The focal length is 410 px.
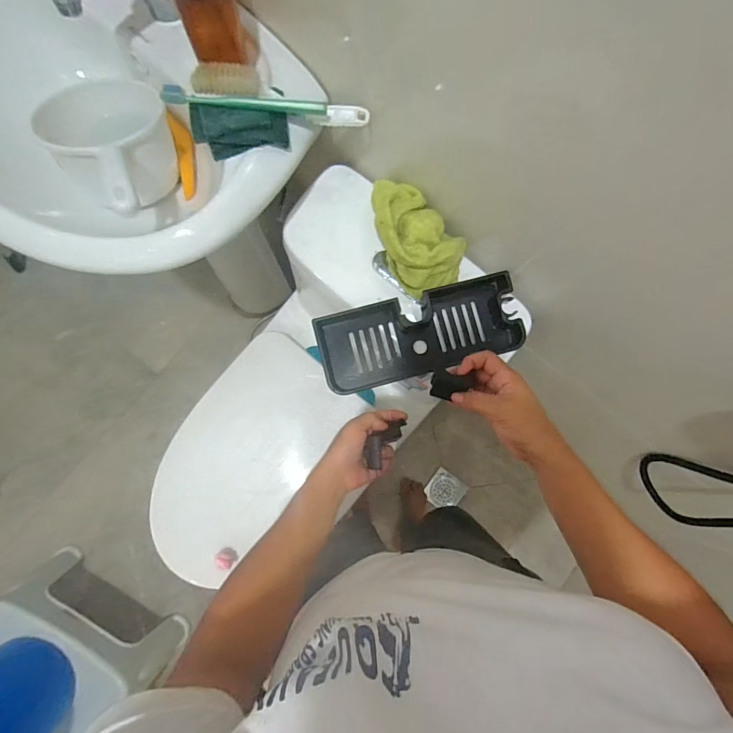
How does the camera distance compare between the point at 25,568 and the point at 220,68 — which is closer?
the point at 220,68

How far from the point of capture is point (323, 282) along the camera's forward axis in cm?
60.8

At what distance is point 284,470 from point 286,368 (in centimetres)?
20.1

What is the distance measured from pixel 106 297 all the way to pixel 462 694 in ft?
4.73

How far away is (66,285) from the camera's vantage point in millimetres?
1259

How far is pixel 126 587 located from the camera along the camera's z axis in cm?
113.3

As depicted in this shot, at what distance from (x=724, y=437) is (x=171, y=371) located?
50.01 inches

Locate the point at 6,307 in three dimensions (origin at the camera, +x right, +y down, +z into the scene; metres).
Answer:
(-1.094, -0.181, 1.238)

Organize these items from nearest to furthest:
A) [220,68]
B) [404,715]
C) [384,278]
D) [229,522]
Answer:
[404,715] < [220,68] < [384,278] < [229,522]

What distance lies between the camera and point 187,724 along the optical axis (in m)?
0.22

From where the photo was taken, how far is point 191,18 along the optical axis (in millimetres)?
423

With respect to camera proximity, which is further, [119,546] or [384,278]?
[119,546]

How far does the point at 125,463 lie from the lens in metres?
1.20

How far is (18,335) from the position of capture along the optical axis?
1235 millimetres

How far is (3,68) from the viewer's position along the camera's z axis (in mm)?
506

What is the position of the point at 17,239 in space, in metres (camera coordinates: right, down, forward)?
(-0.400, -0.146, 0.466)

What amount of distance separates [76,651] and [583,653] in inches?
45.81

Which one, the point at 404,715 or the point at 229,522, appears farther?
the point at 229,522

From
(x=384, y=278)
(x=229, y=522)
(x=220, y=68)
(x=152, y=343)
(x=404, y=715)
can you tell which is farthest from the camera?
(x=152, y=343)

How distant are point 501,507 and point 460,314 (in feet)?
2.79

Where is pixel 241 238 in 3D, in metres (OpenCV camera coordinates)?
(-0.287, -0.294, 0.932)

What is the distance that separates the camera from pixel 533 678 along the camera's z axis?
0.20 metres

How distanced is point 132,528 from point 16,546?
0.40 m
